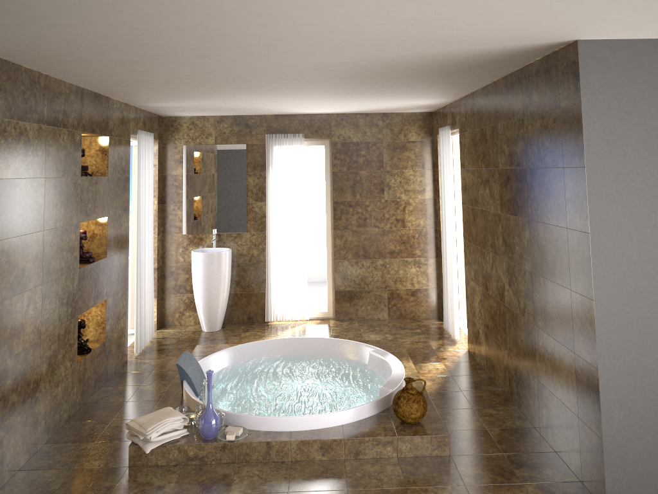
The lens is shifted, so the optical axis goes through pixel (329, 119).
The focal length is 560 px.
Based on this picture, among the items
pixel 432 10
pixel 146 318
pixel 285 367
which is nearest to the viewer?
pixel 432 10

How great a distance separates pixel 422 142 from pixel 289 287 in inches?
94.3

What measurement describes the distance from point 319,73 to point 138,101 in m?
2.26

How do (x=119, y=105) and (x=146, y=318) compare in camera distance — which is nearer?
(x=119, y=105)

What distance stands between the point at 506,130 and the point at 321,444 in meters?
2.55

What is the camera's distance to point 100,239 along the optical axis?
4927mm

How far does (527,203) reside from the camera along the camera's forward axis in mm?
3901

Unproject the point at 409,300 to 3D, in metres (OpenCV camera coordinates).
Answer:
(0.97, 2.18, 6.70)

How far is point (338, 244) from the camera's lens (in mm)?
6743

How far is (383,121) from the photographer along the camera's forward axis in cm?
690

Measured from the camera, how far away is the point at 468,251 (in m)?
5.41

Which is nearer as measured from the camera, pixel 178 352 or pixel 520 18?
pixel 520 18

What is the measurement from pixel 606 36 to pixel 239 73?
2.36 m

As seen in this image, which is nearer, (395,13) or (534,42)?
(395,13)

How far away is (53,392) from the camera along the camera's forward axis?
3874 mm

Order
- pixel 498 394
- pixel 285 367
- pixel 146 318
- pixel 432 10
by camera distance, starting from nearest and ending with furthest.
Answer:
1. pixel 432 10
2. pixel 498 394
3. pixel 285 367
4. pixel 146 318

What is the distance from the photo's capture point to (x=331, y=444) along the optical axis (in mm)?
3473

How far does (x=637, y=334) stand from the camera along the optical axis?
2978mm

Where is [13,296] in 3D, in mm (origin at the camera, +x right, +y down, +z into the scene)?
(-1925, 1084, 3391)

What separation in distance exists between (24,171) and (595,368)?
356 cm

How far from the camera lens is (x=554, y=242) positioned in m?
3.46

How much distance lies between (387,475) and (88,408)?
243cm

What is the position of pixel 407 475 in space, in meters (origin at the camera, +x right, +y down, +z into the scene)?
(0.46, 2.10, 3.27)
